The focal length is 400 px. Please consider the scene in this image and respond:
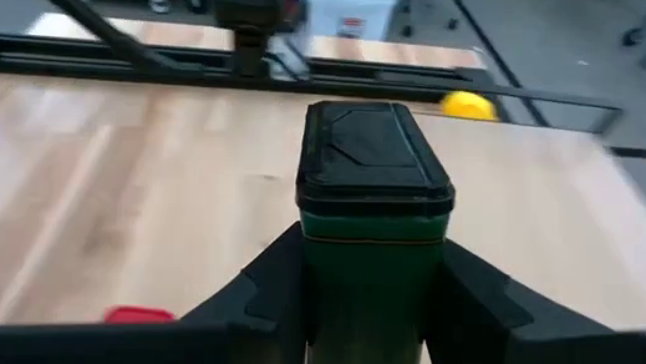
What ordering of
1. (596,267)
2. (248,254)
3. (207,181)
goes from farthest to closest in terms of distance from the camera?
1. (207,181)
2. (248,254)
3. (596,267)

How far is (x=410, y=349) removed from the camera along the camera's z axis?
8.7cm

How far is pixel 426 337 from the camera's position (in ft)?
0.294

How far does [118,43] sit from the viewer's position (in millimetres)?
527

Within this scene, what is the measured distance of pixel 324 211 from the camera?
7.4 cm

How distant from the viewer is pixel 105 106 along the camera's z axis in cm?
52.2

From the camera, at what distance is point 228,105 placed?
0.553 metres

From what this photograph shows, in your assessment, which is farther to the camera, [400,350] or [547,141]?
[547,141]

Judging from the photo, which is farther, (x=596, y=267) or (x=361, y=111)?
(x=596, y=267)

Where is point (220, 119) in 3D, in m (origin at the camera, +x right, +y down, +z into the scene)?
(-0.135, -0.083, 0.530)

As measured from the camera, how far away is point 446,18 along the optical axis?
8.971 ft

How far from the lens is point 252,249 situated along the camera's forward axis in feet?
1.304

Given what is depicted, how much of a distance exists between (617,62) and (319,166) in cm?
320.5

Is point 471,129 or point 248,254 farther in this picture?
point 248,254

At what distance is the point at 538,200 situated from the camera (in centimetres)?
27.8

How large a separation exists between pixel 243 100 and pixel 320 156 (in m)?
0.505

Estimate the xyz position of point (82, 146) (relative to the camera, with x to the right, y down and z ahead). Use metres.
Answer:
(-0.281, -0.041, 0.468)

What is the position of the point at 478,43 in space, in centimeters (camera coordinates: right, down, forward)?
(98.7, -88.1, 251.7)

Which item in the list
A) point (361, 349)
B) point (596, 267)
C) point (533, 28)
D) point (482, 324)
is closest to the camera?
point (482, 324)

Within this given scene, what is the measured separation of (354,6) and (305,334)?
5.328ft

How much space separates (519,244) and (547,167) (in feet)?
0.293

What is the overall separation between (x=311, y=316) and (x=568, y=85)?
104.94 inches

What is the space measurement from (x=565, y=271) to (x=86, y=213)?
41.8 centimetres
